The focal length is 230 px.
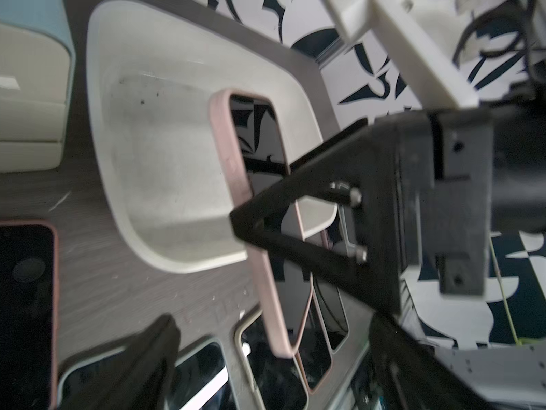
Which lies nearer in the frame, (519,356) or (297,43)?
(519,356)

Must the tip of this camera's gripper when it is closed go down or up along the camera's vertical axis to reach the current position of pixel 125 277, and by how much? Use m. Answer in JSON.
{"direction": "down", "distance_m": 0.023}

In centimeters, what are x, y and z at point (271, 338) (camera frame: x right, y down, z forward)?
(-0.1, 7.2, 13.4)

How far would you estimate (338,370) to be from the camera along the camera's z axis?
1.401 feet

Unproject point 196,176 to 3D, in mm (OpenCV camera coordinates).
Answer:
(-107, -37, 316)

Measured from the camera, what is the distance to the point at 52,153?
192 millimetres

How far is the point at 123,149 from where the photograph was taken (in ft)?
0.851

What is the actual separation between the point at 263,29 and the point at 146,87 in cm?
41.0

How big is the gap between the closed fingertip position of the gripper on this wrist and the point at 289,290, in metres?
0.048

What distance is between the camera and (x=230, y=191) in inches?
4.80

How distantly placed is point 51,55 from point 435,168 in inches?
7.29

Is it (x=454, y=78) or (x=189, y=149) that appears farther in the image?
(x=189, y=149)

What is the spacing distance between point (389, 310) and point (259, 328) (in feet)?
0.906

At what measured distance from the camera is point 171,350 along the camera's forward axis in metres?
0.089

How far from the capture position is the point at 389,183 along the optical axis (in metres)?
0.079

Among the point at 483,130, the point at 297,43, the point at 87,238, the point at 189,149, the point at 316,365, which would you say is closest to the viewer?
the point at 483,130

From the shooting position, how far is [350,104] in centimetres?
73.2

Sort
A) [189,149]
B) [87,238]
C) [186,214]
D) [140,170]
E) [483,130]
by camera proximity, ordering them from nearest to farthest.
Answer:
[483,130], [87,238], [140,170], [186,214], [189,149]

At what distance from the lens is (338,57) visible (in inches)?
28.64

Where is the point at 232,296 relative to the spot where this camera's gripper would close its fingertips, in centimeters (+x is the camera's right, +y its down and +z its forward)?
(-5.5, 6.9, 22.1)

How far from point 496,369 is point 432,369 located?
38.2 cm

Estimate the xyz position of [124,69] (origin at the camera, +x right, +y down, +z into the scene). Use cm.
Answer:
(-18.6, -15.9, 27.8)

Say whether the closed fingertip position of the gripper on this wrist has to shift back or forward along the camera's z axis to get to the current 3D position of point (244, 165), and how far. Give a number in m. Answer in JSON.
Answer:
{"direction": "forward", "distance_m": 0.026}

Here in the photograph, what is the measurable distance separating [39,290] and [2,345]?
0.038 meters

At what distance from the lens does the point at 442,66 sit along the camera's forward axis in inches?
3.41

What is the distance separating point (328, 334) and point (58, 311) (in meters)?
0.394

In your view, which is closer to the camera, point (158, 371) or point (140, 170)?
point (158, 371)
